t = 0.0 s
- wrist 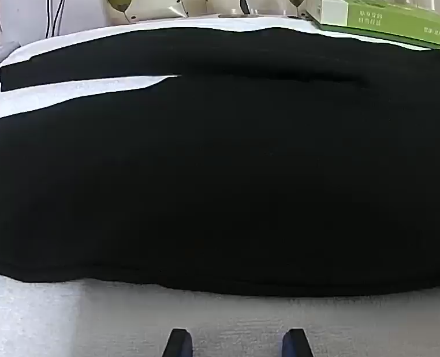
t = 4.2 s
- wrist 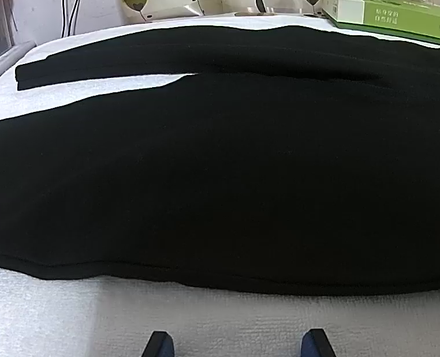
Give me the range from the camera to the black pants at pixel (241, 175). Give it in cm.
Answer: Roughly 18.0 cm.
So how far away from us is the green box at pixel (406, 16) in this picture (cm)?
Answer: I'd say 42.7 cm.
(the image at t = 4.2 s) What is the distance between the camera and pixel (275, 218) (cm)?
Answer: It's about 15.7 cm away.
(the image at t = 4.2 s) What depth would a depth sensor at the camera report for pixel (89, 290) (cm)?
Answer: The camera is 14.1 cm from pixel (89, 290).
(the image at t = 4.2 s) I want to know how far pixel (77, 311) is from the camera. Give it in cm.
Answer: About 13.3 cm from the camera.
